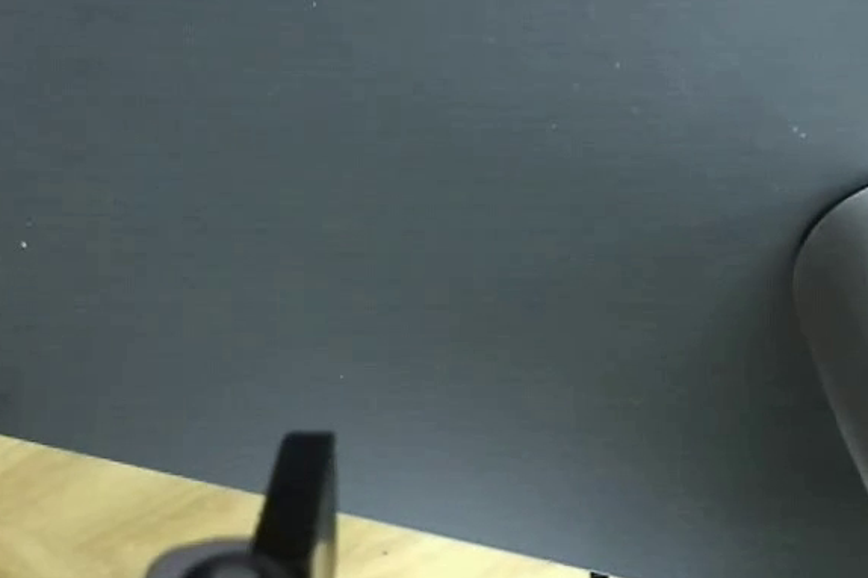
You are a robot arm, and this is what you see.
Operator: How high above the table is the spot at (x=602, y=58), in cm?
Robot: Approx. 0.0 cm
